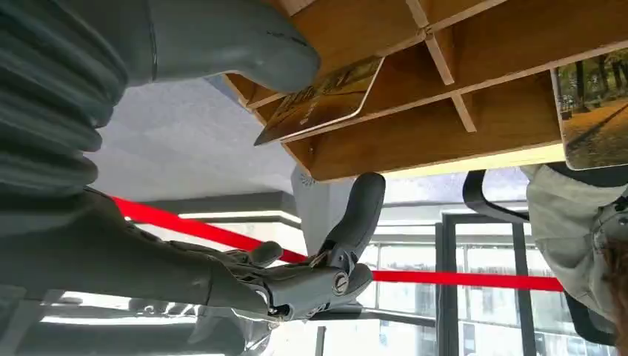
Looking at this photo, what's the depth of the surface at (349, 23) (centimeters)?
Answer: 14.3
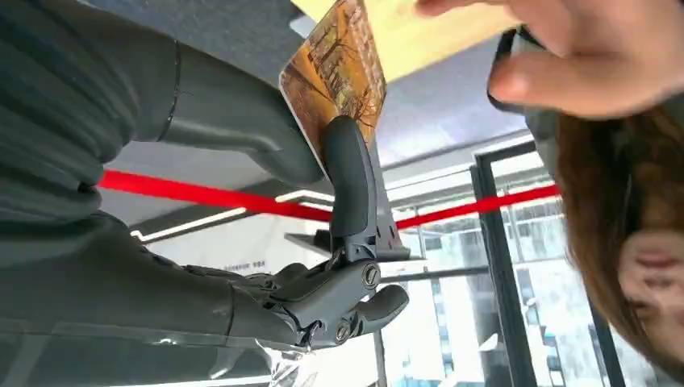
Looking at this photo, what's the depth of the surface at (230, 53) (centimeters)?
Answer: 172.9
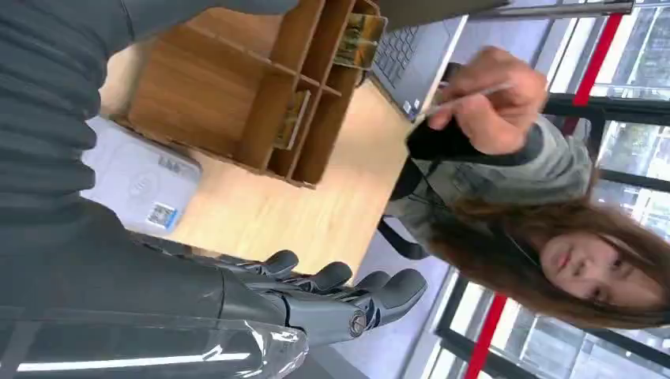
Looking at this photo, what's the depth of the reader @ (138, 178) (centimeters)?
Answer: 32.6
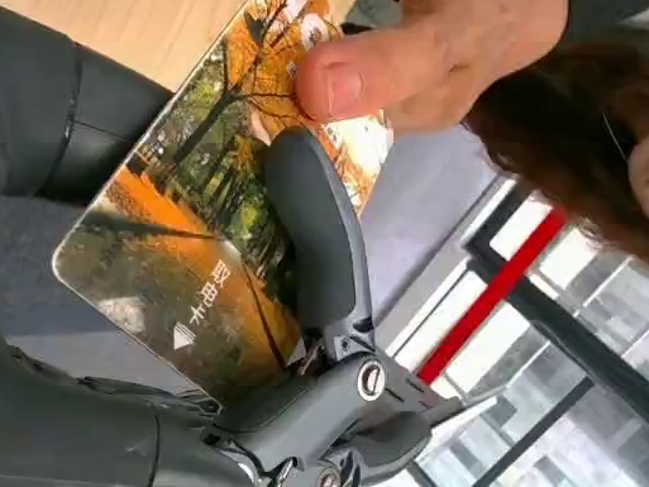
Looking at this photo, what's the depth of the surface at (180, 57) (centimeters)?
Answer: 50.5
